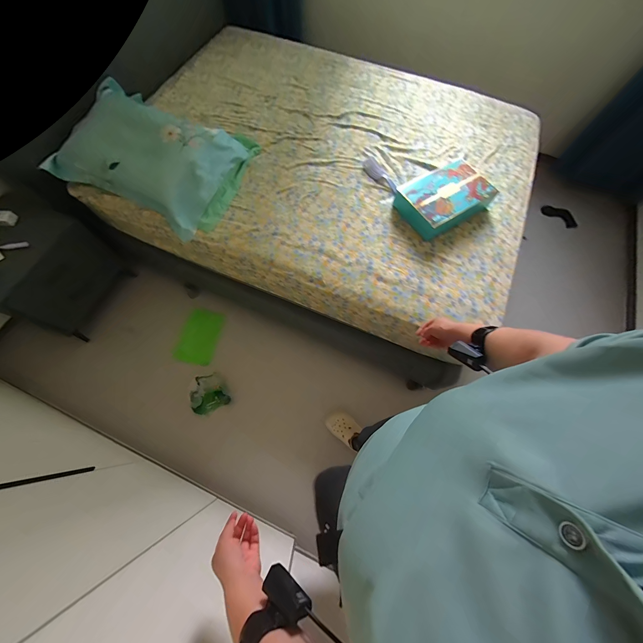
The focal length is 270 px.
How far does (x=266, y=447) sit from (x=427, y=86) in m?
2.062

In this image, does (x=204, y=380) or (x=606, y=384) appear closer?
(x=606, y=384)

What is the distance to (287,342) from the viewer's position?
1438 millimetres

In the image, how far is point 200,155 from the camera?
106.6cm

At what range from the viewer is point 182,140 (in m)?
1.036

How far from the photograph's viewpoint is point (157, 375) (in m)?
1.259

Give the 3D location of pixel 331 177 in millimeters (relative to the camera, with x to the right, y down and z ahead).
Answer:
(44, -644, 1215)

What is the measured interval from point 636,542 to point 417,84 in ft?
6.471

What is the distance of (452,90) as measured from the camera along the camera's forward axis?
4.665 feet

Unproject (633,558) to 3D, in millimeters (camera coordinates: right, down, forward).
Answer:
(147, 112, 128)

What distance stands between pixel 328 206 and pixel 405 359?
0.763 metres

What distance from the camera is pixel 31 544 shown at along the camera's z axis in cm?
65.8

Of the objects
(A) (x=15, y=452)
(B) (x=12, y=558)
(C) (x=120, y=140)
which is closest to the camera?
(B) (x=12, y=558)

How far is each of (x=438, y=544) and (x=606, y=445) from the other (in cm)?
12.5

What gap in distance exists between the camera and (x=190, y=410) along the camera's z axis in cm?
128.2

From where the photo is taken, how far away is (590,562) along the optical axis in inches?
5.29

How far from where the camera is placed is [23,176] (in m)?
1.062

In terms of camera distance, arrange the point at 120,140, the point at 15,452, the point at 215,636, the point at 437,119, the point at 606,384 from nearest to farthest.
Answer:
1. the point at 606,384
2. the point at 215,636
3. the point at 15,452
4. the point at 120,140
5. the point at 437,119

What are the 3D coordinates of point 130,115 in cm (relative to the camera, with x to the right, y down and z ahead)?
(-74.2, -79.7, 105.3)

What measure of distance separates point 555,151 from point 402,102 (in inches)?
48.22

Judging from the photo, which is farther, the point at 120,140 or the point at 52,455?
the point at 120,140

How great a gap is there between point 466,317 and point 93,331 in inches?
64.50

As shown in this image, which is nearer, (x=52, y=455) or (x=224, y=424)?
(x=52, y=455)
